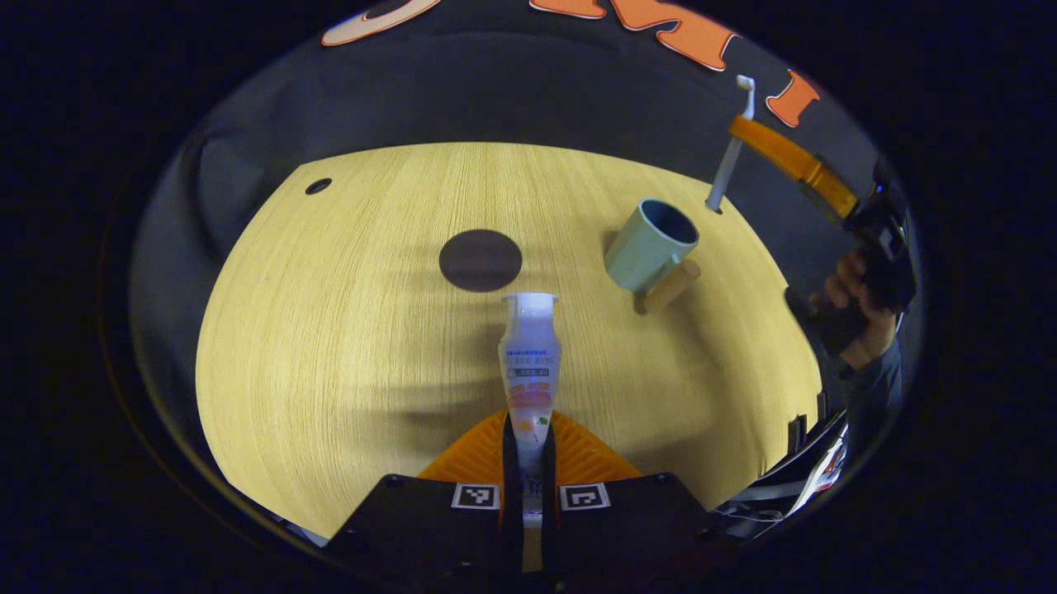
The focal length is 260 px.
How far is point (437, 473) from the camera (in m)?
0.074
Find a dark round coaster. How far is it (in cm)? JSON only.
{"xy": [480, 261], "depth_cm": 26.8}
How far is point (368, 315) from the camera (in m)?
0.212
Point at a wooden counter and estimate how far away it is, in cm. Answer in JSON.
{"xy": [330, 346], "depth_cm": 18.7}
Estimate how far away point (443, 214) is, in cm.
30.0
